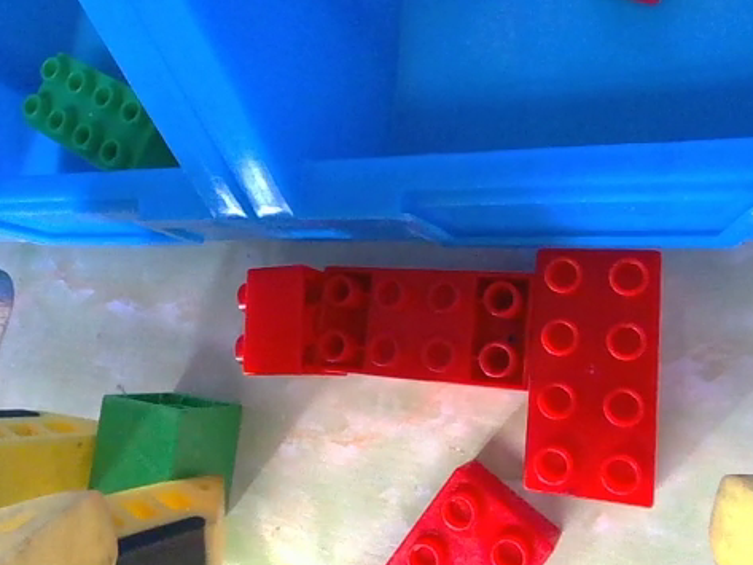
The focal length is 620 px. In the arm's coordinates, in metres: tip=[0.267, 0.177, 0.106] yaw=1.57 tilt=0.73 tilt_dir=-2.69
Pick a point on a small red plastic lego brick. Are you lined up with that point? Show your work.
Small red plastic lego brick: pixel (475, 549)
Spot straight below the gripper: (513, 467)
Error right in the image ≈ -0.012 m
Error up in the image ≈ -0.021 m
Image right, in the arm's axes = (cos(yaw), sin(yaw)) = (cos(1.57), sin(1.57)) = (0.001, 1.000)
Image up, in the arm's axes = (-sin(yaw), cos(yaw)) = (-1.000, 0.001)
Move = error right * image right + error up * image up = -0.012 * (0.001, 1.000) + (-0.021) * (-1.000, 0.001) = (0.021, -0.012) m
New position = tip + move = (0.267, 0.177) + (0.021, -0.012) = (0.288, 0.165) m
Length of the move = sqrt(0.021^2 + (-0.012)^2) = 0.024 m
Lined up (within 0.02 m)? 0.024 >= 0.02, so no
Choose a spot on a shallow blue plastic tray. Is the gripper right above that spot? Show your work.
Shallow blue plastic tray: pixel (357, 62)
Spot straight below the gripper: (513, 467)
Error right in the image ≈ -0.036 m
Error up in the image ≈ 0.114 m
Image right, in the arm's axes = (cos(yaw), sin(yaw)) = (cos(1.57), sin(1.57)) = (0.001, 1.000)
Image up, in the arm's axes = (-sin(yaw), cos(yaw)) = (-1.000, 0.001)
Move = error right * image right + error up * image up = -0.036 * (0.001, 1.000) + 0.114 * (-1.000, 0.001) = (-0.114, -0.036) m
New position = tip + move = (0.267, 0.177) + (-0.114, -0.036) = (0.153, 0.141) m
Length of the move = sqrt((-0.114)^2 + (-0.036)^2) = 0.120 m
Lined up (within 0.02 m)? 0.120 >= 0.02, so no
